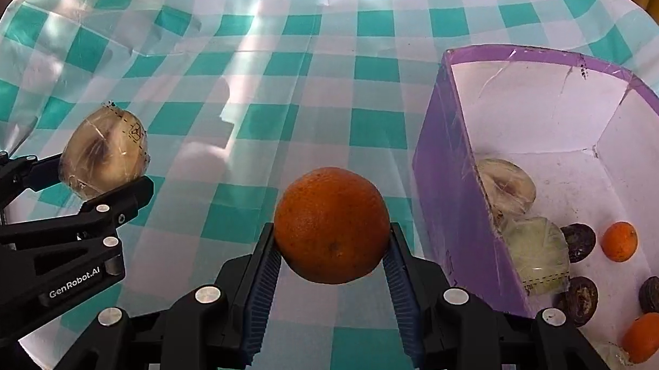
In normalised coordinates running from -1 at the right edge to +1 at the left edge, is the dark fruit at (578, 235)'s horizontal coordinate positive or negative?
Negative.
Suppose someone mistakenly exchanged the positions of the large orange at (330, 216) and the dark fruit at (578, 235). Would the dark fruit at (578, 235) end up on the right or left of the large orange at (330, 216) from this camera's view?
Left.
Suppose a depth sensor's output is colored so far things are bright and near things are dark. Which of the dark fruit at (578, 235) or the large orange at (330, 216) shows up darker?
The large orange.
